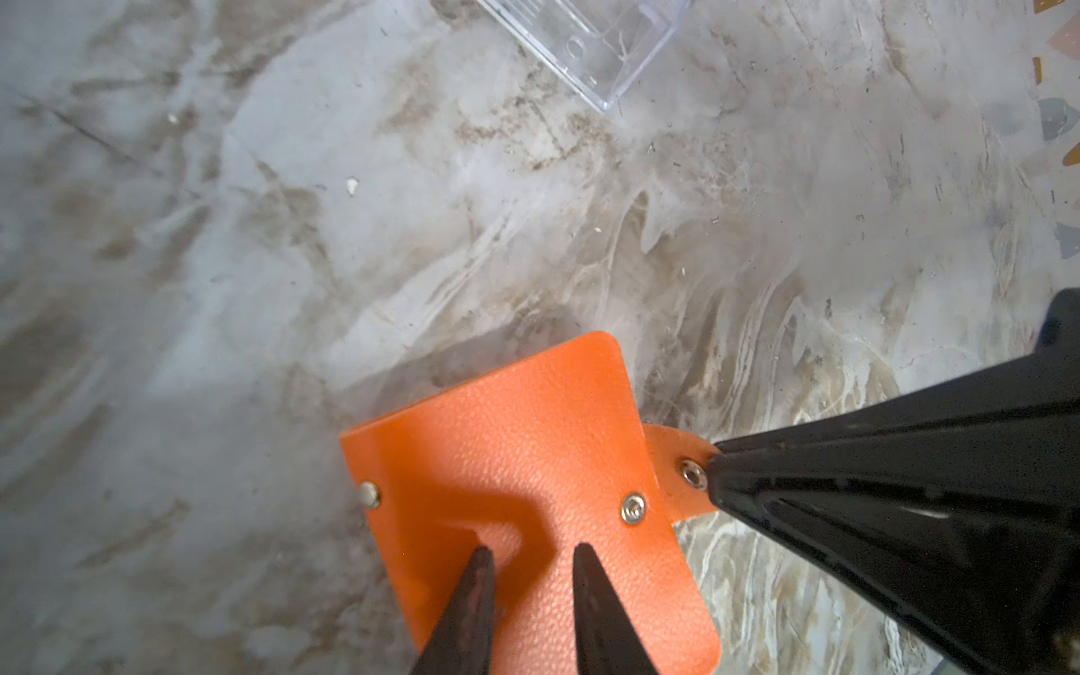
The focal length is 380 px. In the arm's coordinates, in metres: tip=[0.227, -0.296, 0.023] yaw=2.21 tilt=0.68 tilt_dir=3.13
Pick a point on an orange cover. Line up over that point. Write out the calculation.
Orange cover: at (508, 465)
Going straight down, the gripper lands at: (520, 564)
Gap right in the picture ≈ -0.004 m
Gap up in the picture ≈ 0.024 m
Picture right, in the arm's axes = (cos(yaw), sin(yaw)) = (cos(2.21), sin(2.21)) = (-0.597, 0.803)
Picture up, in the arm's axes = (-sin(yaw), cos(yaw)) = (-0.803, -0.597)
Move = gap right · picture right + gap up · picture up = -0.004 · (-0.597, 0.803) + 0.024 · (-0.803, -0.597) = (-0.017, -0.018) m
New position = tip + move = (0.227, -0.296) + (-0.017, -0.018) = (0.210, -0.314) m
Length of the move = √((-0.017)² + (-0.018)²) = 0.025 m
Lined up before the move (within 0.02 m)? 0.025 ≥ 0.02, so no
